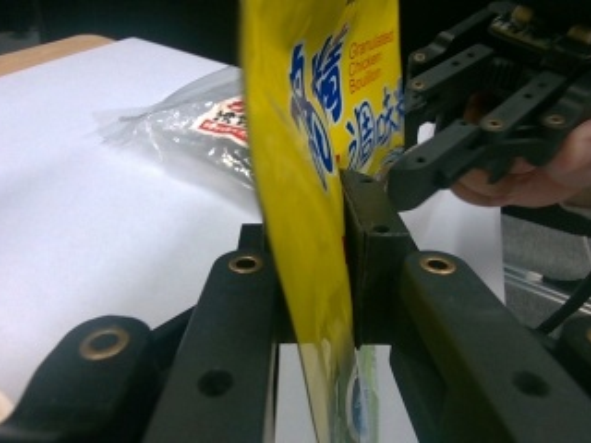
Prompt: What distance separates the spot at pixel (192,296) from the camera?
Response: Estimated at 236 millimetres.

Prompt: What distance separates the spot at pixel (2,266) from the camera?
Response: Estimated at 229 millimetres.

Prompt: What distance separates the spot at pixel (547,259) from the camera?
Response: Estimated at 1581 millimetres.

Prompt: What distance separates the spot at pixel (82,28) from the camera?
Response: Estimated at 1322 millimetres.

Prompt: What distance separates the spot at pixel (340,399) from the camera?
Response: Estimated at 83 millimetres.

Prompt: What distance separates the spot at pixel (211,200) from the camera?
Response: Estimated at 307 millimetres.

